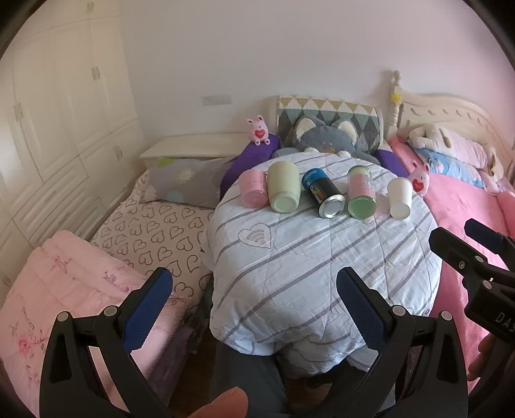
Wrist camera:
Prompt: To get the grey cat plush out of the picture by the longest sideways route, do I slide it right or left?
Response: left

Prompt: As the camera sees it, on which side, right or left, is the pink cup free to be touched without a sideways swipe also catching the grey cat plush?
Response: left

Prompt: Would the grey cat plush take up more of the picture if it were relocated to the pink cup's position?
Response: yes

